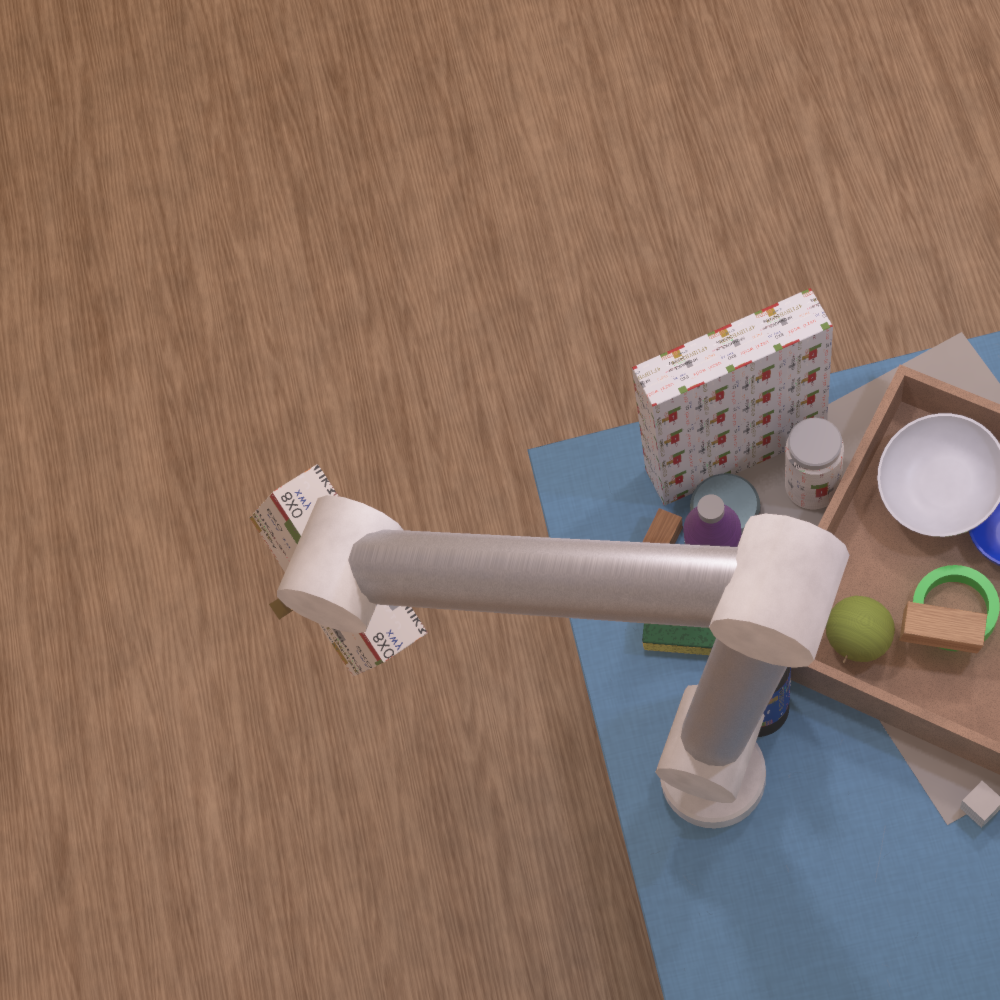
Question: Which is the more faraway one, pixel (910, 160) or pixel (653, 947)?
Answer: pixel (910, 160)

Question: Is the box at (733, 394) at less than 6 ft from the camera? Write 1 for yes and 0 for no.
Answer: 0

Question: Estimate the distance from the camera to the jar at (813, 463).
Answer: 7.9 ft

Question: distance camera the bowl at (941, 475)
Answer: 8.1 ft

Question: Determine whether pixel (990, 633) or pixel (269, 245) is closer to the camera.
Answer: pixel (990, 633)

